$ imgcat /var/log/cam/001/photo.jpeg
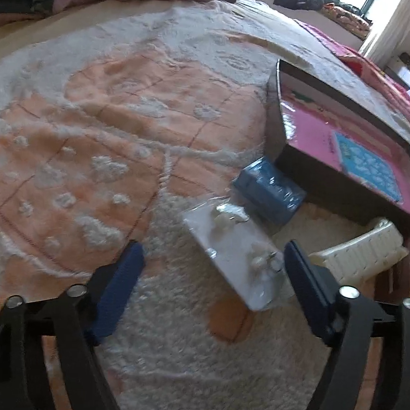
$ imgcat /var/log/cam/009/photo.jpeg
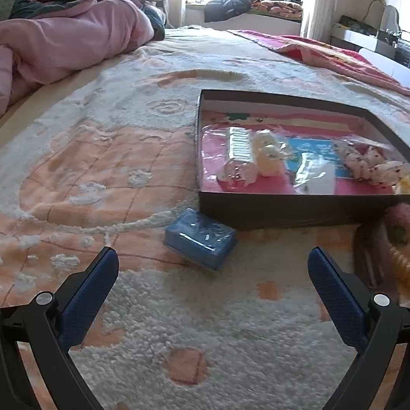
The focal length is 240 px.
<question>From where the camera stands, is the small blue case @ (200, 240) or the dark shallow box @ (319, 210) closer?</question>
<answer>The small blue case</answer>
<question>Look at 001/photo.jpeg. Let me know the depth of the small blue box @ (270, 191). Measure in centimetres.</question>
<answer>Approximately 13.9 cm</answer>
